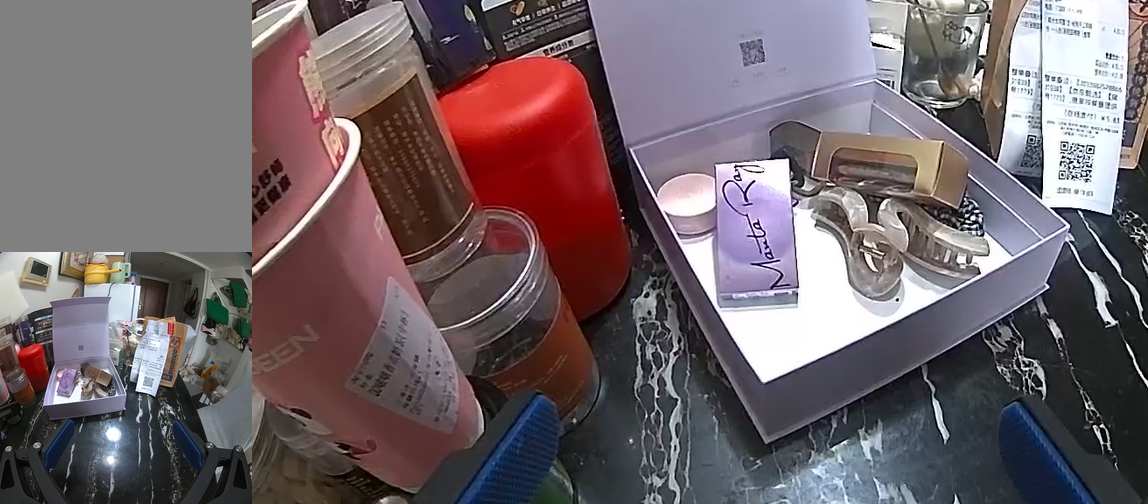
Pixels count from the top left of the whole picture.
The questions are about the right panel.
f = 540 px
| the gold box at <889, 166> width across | 4 cm |
